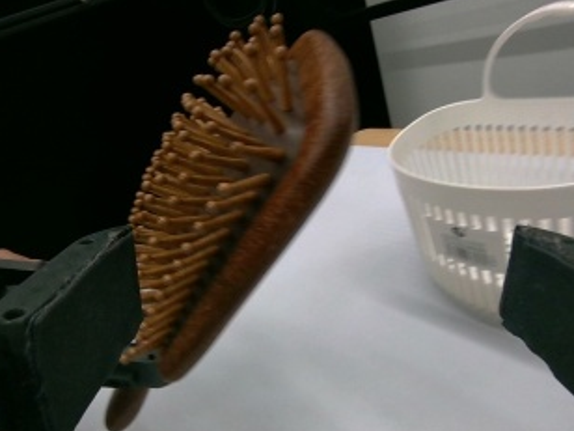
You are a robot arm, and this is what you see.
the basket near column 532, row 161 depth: 28 cm.
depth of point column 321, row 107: 10 cm.
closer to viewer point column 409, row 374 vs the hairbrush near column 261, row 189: The hairbrush near column 261, row 189.
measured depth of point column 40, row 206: 114 cm.
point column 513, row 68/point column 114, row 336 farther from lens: Point column 513, row 68.
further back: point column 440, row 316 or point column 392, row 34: Point column 392, row 34.
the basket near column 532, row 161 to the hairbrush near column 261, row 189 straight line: 25 cm.
